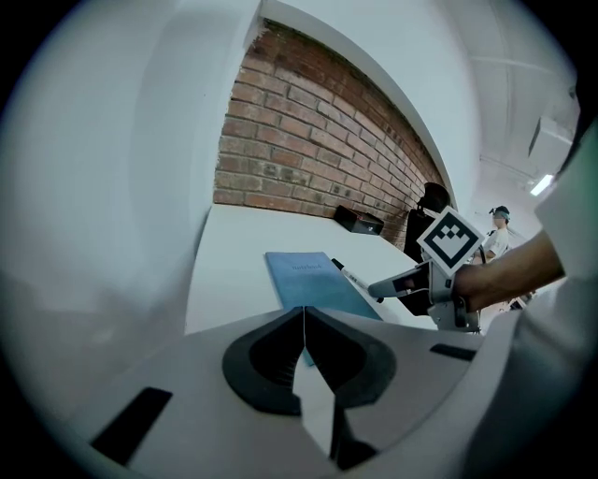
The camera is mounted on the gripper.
greater camera distance (the spot at (342,260), the spot at (214,205)):
The spot at (214,205).
the spot at (183,239) depth value:
25.4 centimeters.
distance the spot at (248,206) to the spot at (342,260):
38.8 centimeters.
the spot at (178,199) to the spot at (298,293) straight line:
27.8 centimeters.
